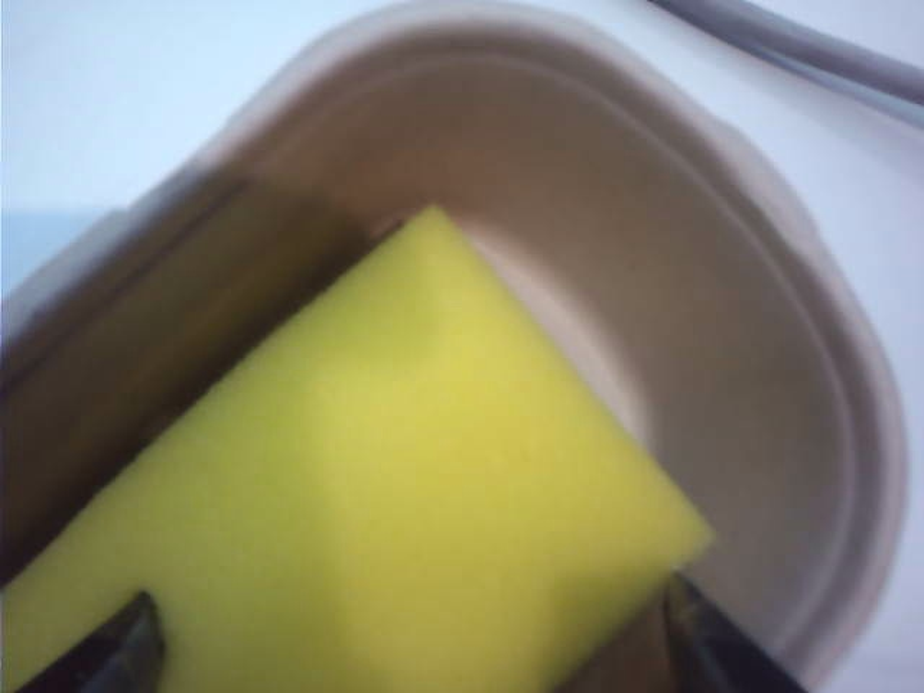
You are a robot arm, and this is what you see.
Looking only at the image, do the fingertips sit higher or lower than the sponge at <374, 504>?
In the image, the fingertips appear lower than the sponge at <374, 504>.

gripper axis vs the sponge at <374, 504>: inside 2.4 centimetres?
yes

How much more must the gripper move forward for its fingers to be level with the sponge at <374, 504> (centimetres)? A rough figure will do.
It's 1 centimetre.

